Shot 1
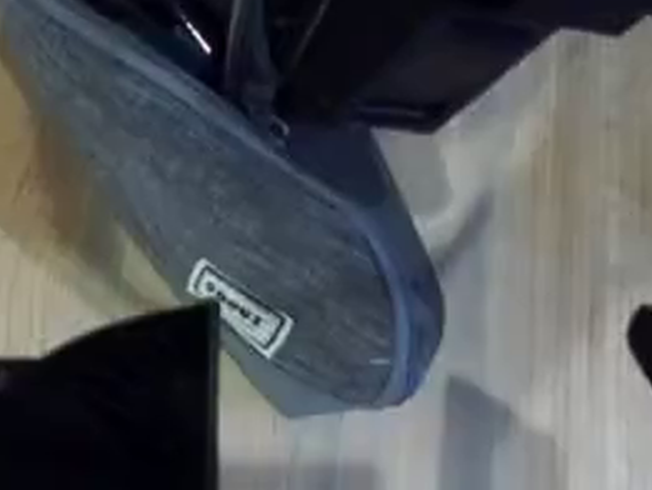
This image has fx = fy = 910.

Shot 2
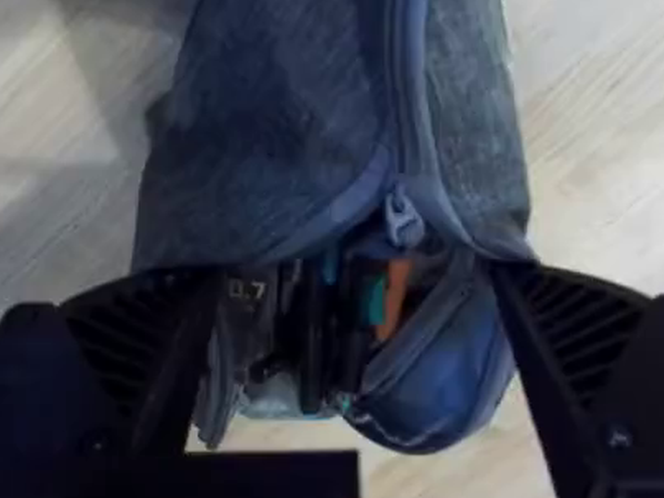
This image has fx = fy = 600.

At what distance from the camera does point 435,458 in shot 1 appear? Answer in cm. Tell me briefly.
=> Roughly 33.5 centimeters.
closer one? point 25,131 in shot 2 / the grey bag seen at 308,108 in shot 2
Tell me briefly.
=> Looks like the grey bag seen at 308,108 in shot 2.
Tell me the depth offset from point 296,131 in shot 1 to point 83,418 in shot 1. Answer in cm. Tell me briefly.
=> Just about -14.6 centimeters.
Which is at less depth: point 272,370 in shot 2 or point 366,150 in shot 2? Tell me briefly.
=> point 366,150 in shot 2
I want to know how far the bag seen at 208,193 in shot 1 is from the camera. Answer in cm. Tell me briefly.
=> Maybe 28.2 centimeters.
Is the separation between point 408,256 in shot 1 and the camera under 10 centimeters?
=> no
